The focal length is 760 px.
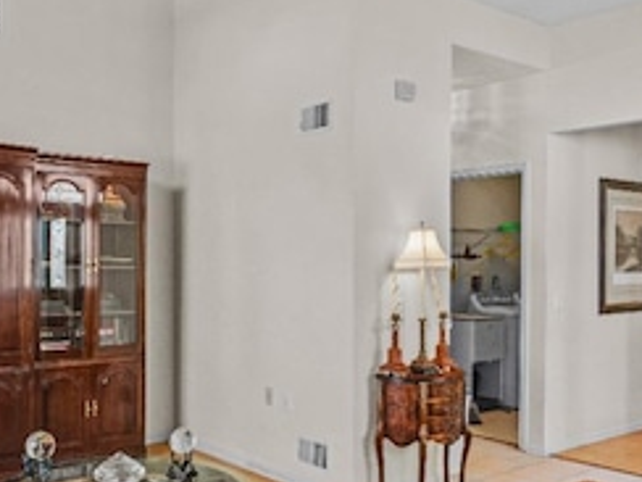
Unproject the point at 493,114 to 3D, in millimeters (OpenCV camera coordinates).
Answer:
(1294, -973, 5944)

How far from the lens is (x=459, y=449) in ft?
17.3

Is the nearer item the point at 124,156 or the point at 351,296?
the point at 351,296

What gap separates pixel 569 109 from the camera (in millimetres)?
5510

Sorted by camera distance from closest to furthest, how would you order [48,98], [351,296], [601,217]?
[351,296]
[48,98]
[601,217]

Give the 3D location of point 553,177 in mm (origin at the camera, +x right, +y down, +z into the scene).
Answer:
(1647, -458, 5619)

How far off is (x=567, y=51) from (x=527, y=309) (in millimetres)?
1868

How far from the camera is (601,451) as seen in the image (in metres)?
5.73

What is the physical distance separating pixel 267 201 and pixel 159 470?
6.98ft

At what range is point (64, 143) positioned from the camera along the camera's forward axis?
5.18 m

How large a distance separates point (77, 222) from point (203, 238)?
3.22 feet

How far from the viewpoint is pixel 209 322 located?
539cm

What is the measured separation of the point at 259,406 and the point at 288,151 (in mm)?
1674

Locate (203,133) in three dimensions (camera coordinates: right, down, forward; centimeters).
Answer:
(-88, -79, 548)

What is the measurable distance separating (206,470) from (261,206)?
2.11 metres

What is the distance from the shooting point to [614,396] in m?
6.22

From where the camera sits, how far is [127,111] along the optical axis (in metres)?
5.54

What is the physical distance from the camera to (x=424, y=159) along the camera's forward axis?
4745 mm

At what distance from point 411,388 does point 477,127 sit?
8.73ft

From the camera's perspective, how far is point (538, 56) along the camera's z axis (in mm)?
5532

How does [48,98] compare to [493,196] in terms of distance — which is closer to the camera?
[48,98]

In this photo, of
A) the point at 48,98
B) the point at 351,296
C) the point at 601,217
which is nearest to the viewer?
the point at 351,296

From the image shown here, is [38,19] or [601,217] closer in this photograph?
[38,19]
